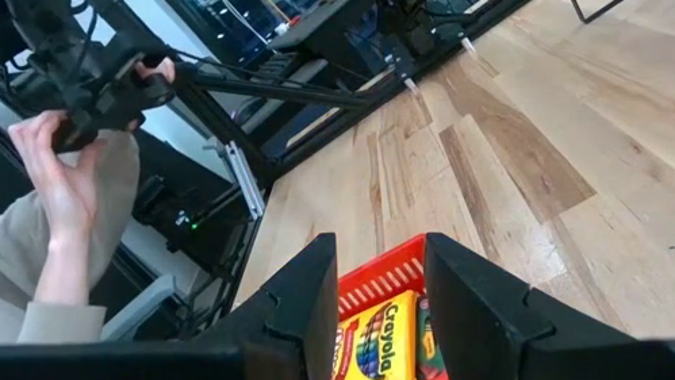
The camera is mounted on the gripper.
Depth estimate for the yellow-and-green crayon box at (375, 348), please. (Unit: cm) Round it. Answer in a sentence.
The camera is separated from the yellow-and-green crayon box at (375, 348) by 27 centimeters.
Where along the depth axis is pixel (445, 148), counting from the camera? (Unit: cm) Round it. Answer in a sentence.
From the viewpoint of this photo, pixel (445, 148) is 49 centimeters away.
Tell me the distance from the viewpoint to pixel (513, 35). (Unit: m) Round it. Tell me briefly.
Pixel (513, 35) has a depth from the camera of 0.59 meters.
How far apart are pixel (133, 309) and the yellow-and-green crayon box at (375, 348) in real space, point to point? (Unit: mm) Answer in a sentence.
A straight line from pixel (133, 309) to the yellow-and-green crayon box at (375, 348) would be 966 millimeters long.
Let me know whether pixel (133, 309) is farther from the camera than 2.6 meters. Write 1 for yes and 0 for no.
0
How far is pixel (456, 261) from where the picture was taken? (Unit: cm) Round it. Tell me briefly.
In camera coordinates, pixel (456, 261) has a depth of 9 centimeters.
